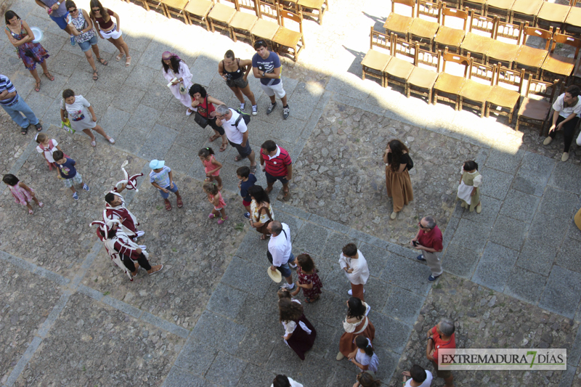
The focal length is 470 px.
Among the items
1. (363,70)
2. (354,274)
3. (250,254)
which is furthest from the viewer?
(363,70)

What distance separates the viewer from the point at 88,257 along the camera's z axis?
7.71 meters

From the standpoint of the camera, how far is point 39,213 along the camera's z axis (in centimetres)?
823

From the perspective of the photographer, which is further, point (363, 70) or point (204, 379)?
point (363, 70)

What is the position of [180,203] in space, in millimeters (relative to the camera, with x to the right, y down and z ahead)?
(-1824, 169, 7867)

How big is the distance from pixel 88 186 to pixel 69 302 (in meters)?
2.06

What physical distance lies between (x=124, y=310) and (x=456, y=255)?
5.04 m

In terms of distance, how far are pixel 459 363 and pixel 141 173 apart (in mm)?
5914

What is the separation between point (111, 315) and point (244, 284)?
2.07 meters

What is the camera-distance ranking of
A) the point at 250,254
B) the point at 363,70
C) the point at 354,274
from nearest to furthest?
the point at 354,274, the point at 250,254, the point at 363,70

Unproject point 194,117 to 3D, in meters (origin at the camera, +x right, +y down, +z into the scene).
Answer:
(-1.74, -1.37, 8.59)

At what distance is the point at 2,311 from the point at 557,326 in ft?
26.7

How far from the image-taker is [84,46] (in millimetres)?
9250

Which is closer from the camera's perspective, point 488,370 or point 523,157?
point 488,370

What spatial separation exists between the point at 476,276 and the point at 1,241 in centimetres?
767

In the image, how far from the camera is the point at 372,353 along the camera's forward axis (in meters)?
5.65

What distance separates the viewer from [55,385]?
6762mm

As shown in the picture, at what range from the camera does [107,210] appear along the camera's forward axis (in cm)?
691

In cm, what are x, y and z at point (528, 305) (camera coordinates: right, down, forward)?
(327, 154, 653)

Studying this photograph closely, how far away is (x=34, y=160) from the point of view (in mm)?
8812

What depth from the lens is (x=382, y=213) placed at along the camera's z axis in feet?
24.6

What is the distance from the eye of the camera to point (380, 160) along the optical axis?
7992 millimetres

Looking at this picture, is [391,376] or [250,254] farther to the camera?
[250,254]
